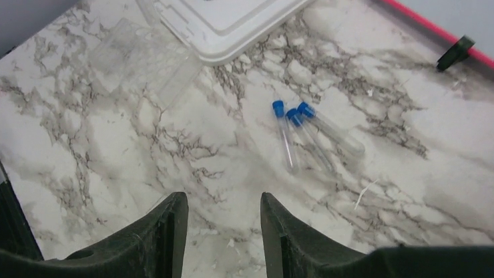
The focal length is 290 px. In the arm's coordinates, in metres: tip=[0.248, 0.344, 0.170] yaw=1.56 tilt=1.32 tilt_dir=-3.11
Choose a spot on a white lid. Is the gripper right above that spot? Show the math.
White lid: pixel (216, 25)
Going straight down, the gripper lands at: (256, 246)
Offset right in the image ≈ -0.037 m
Offset up in the image ≈ 0.283 m
Image right, in the arm's axes = (cos(yaw), sin(yaw)) = (cos(1.56), sin(1.56)) = (0.011, 1.000)
Image up, in the arm's axes = (-sin(yaw), cos(yaw)) = (-1.000, 0.011)
Move = offset right × image right + offset up × image up = -0.037 × (0.011, 1.000) + 0.283 × (-1.000, 0.011) = (-0.283, -0.034) m
New position = tip + move = (0.248, 0.344) + (-0.283, -0.034) = (-0.035, 0.310) m
Distance to move = √((-0.283)² + (-0.034)²) = 0.285 m
Lined up (within 0.02 m)? 0.285 ≥ 0.02, so no
